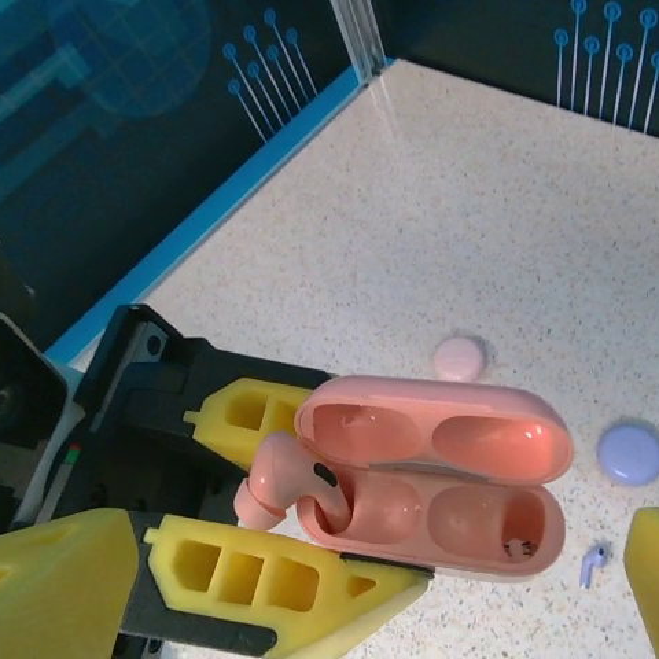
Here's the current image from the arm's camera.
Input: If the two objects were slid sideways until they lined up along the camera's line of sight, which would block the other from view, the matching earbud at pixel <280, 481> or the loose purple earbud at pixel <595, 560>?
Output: the matching earbud
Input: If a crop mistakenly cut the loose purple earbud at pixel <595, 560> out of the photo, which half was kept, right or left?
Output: left
